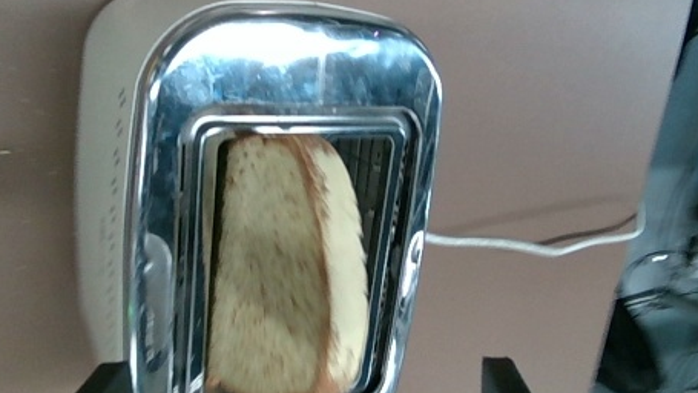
**Question:** does the bread fall within 14 cm of gripper tips
**Answer:** yes

